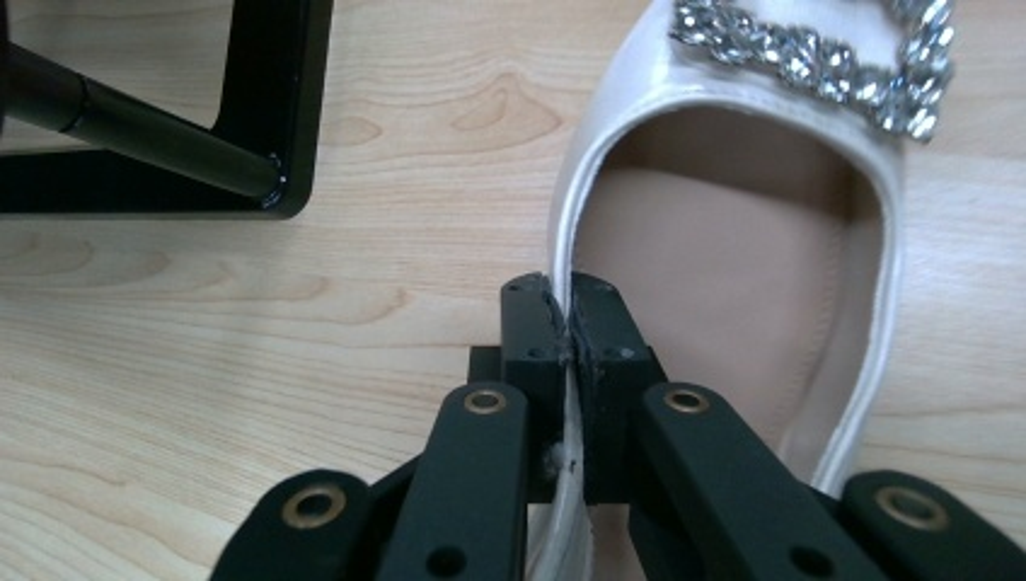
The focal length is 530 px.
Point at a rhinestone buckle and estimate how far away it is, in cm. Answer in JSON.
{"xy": [896, 93], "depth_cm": 9.5}
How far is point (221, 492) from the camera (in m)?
0.200
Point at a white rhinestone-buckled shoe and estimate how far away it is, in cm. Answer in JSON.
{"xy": [729, 204], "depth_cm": 14.0}
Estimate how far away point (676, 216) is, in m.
0.147
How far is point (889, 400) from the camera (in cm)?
12.5
